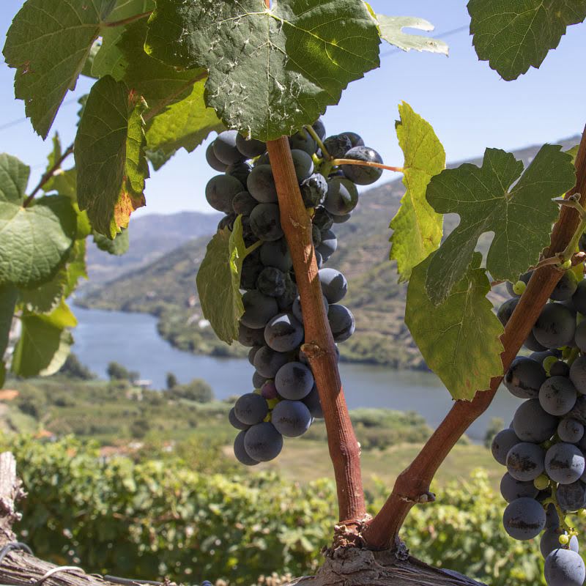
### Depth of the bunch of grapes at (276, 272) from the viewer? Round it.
46cm.

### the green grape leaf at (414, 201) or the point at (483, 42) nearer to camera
The point at (483, 42).

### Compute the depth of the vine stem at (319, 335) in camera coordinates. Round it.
44cm.

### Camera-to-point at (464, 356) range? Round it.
42cm.

